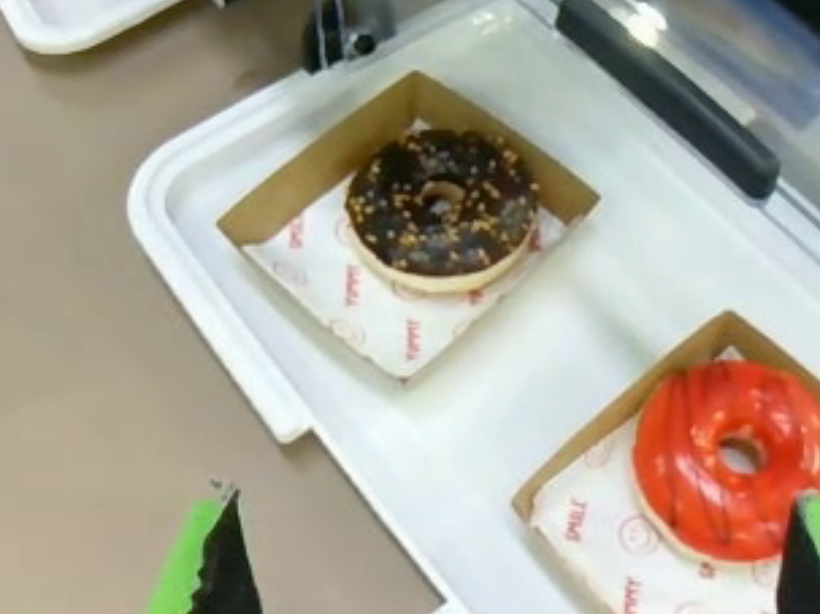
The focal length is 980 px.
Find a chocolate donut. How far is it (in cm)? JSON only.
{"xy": [445, 204], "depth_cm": 47.7}
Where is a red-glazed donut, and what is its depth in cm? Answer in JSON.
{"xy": [726, 512], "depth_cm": 38.6}
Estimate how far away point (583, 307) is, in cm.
47.7
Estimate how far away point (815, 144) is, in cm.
30.1
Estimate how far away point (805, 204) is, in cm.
27.5
